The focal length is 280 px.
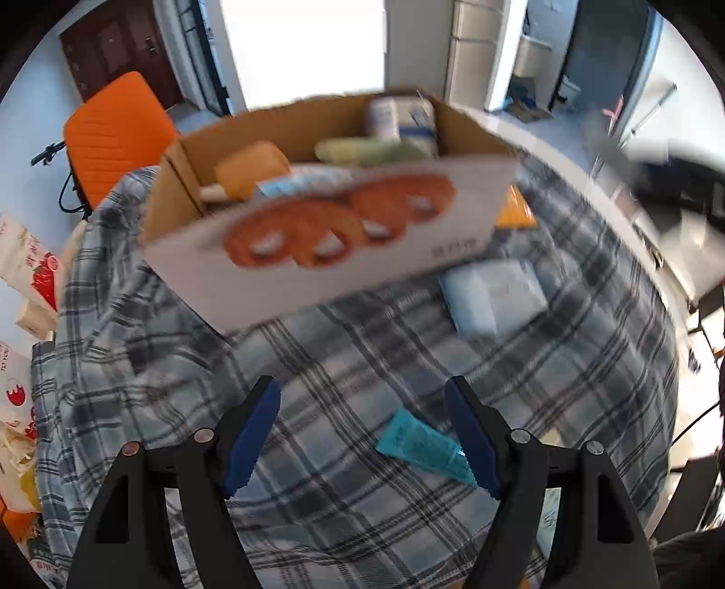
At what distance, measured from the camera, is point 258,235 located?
0.403 ft

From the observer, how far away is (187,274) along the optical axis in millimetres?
125

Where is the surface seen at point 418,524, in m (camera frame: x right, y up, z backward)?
(0.032, -0.116, -0.113)

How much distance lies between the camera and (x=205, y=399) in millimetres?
151

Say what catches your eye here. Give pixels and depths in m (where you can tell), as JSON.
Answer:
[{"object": "orange packet", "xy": [514, 213], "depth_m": 0.202}, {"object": "pale blue packet", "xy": [494, 299], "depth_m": 0.165}, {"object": "orange chair", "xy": [113, 132]}, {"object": "cardboard box", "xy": [326, 254], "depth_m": 0.149}, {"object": "plaid cloth", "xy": [363, 363], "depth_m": 0.160}, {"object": "teal tube", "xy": [422, 446], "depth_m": 0.133}]

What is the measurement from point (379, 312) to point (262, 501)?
13.7 cm

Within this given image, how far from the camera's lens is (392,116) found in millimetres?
165

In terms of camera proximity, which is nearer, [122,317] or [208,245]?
[208,245]

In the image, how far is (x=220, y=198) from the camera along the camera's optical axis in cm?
20.5

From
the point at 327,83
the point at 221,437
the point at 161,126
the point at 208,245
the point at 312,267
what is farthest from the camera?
the point at 327,83

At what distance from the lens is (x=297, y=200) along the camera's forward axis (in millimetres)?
115

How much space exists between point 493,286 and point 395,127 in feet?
0.42

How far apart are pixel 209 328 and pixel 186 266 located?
0.239ft

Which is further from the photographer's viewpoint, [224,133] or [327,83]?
[327,83]

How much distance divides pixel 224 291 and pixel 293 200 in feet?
0.23

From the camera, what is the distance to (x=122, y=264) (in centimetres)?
21.0

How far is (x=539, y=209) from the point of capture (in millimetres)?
211

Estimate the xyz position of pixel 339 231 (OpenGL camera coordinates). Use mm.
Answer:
(-10, 38, -138)
